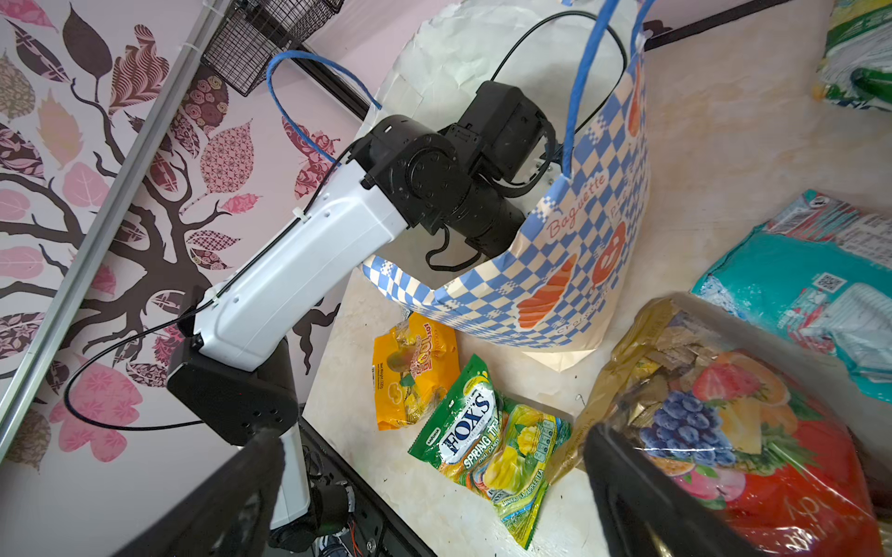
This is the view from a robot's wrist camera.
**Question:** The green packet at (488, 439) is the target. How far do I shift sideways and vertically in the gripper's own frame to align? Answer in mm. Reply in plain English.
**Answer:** The gripper should go 63 millimetres right and 260 millimetres down.

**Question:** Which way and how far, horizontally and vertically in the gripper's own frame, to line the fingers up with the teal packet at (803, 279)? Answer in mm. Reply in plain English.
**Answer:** In the gripper's frame, pointing the fingers straight at the teal packet at (803, 279) calls for a shift of 294 millimetres right and 32 millimetres down.

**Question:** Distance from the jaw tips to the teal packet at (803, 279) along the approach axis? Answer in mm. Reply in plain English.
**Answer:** Something like 159 millimetres.

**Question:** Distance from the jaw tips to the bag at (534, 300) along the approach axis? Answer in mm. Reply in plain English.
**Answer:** Something like 120 millimetres.

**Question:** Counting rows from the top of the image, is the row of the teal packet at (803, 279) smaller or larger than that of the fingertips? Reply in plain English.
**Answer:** The row number is smaller for the teal packet at (803, 279).

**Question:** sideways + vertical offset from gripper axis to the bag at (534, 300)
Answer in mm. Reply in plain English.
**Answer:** The sideways and vertical offset from the gripper's axis to the bag at (534, 300) is 67 millimetres right and 27 millimetres down.

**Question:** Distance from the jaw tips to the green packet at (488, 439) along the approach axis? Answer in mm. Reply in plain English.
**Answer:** Something like 193 millimetres.

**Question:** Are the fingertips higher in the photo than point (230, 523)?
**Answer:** Yes.

